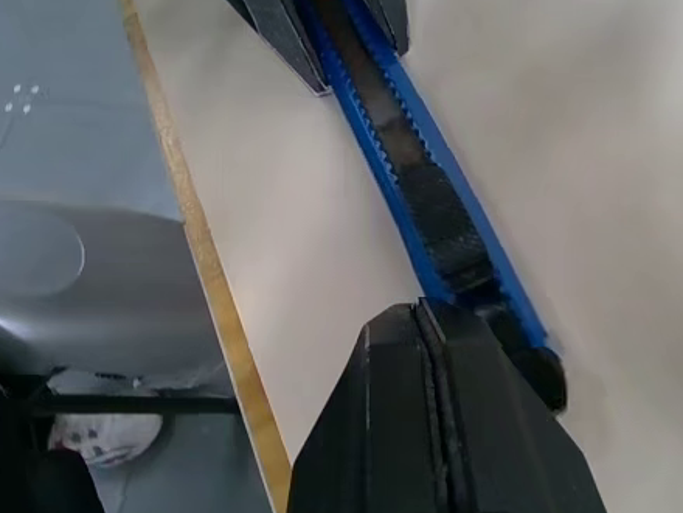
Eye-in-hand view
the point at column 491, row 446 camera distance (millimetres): 60
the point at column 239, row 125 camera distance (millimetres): 145
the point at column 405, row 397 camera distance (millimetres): 67
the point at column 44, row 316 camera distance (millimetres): 297
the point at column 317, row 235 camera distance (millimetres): 127
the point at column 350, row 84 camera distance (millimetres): 132
